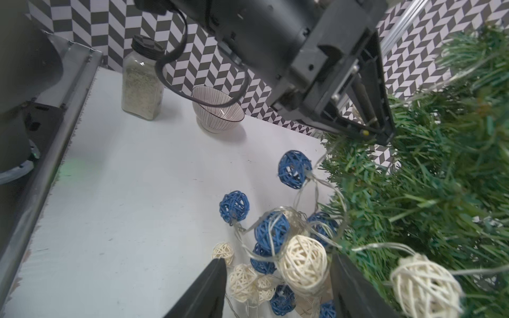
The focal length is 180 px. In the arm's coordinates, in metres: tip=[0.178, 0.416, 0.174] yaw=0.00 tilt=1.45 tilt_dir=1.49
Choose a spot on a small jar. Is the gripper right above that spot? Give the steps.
Small jar: at (142, 85)
Spot straight below the gripper: below the image
Error right in the image: about -0.188 m
Error up in the image: about 0.271 m
Image right, in the arm's axes = (cos(yaw), sin(yaw)) = (cos(0.00), sin(0.00)) = (1.000, 0.000)
Image up, in the arm's axes = (-sin(yaw), cos(yaw)) = (0.000, 1.000)
Move = error right * image right + error up * image up = -0.188 * (1.000, 0.000) + 0.271 * (0.000, 1.000) = (-0.188, 0.271) m
New position = tip + move = (0.178, 0.416) + (-0.188, 0.271) = (-0.010, 0.687) m
Distance to move = sqrt((-0.188)^2 + 0.271^2) = 0.330 m
Lined up (within 0.02 m)? 0.330 >= 0.02, so no
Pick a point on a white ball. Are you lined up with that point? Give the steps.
White ball: at (223, 251)
Spot straight below the gripper: below the image
Error right in the image: about 0.032 m
Error up in the image: about 0.094 m
Image right, in the arm's axes = (cos(yaw), sin(yaw)) = (cos(0.00), sin(0.00)) = (1.000, 0.000)
Image up, in the arm's axes = (-sin(yaw), cos(yaw)) = (0.000, 1.000)
Move = error right * image right + error up * image up = 0.032 * (1.000, 0.000) + 0.094 * (0.000, 1.000) = (0.032, 0.094) m
New position = tip + move = (0.178, 0.416) + (0.032, 0.094) = (0.210, 0.510) m
Distance to move = sqrt(0.032^2 + 0.094^2) = 0.099 m
Lined up (within 0.02 m)? 0.099 >= 0.02, so no
